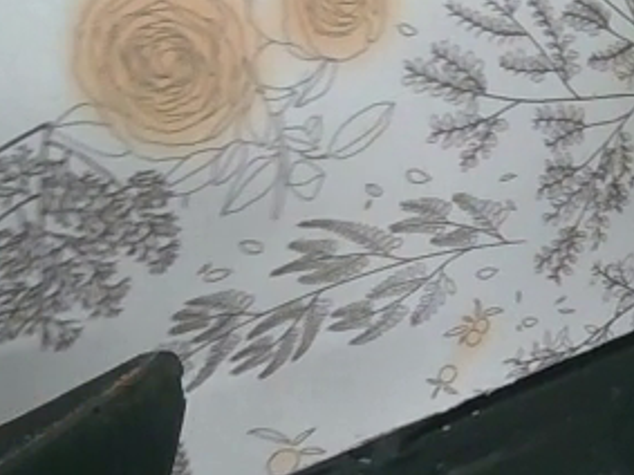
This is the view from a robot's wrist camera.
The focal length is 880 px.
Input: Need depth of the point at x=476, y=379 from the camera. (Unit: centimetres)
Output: The point at x=476, y=379 sits about 25.0 centimetres away.
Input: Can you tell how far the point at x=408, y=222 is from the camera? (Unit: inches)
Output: The depth is 9.0 inches.
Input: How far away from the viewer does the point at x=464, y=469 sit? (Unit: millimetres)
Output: The depth is 257 millimetres.
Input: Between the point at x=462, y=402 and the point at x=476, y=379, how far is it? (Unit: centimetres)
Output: Best guess: 0.8 centimetres.
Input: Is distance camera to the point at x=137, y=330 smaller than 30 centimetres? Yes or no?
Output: Yes
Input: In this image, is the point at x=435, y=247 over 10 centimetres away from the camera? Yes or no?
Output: Yes
